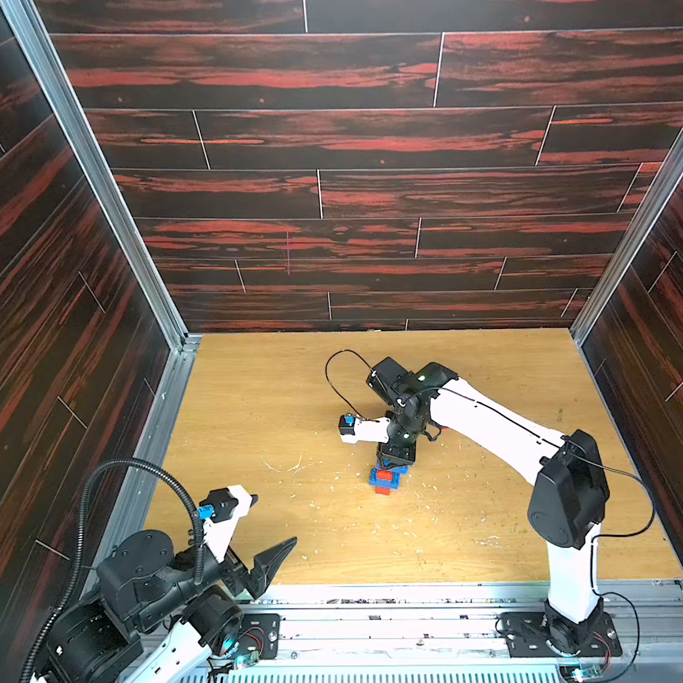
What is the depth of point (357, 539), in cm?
87.4
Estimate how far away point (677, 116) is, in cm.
80.7
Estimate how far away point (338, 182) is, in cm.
89.0
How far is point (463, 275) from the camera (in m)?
1.079
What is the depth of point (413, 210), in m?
0.936
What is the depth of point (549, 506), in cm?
50.1
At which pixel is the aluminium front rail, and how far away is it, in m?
(331, 632), 0.766 m
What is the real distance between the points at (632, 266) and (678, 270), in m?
0.170
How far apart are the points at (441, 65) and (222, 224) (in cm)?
54.9
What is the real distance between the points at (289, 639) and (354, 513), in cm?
26.2
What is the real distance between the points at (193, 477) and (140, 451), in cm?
18.8
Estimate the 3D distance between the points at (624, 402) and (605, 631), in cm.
54.5
